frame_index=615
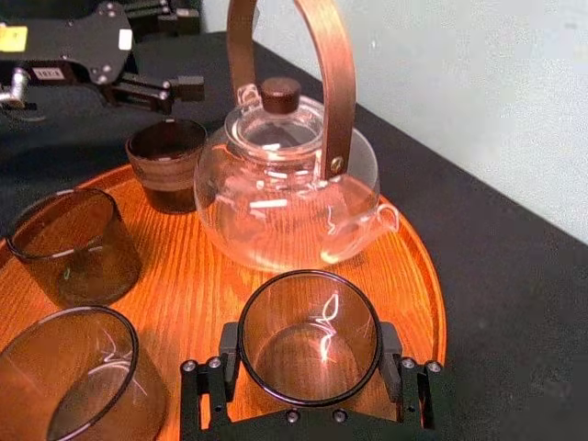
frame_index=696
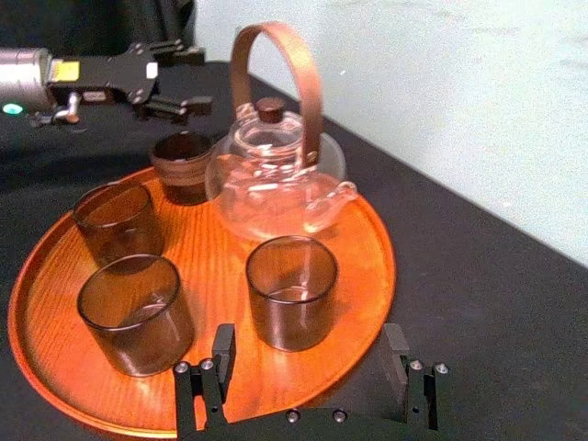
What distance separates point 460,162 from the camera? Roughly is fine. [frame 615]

38 cm

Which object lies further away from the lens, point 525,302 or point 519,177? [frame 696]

point 519,177

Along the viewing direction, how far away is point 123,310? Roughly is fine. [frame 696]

28 cm

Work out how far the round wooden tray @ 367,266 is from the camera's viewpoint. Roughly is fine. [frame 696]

34 cm

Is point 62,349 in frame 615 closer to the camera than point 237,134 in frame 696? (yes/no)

yes

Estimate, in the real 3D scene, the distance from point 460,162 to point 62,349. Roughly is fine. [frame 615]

38 cm

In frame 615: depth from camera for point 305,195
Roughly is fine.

23 cm

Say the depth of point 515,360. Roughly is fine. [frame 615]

23 cm

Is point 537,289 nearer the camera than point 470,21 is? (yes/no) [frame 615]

yes

